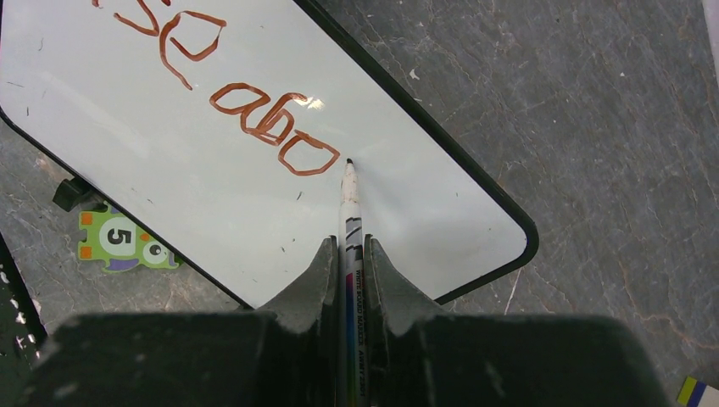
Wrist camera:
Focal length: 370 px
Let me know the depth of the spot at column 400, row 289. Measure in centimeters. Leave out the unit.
9.0

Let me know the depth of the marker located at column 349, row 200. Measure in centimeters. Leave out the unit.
15.6

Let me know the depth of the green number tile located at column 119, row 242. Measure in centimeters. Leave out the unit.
27.1

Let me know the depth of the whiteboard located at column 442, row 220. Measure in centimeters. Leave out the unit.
19.1

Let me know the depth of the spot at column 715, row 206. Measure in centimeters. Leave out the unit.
41.8

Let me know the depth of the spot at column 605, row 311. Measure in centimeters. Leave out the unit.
39.1

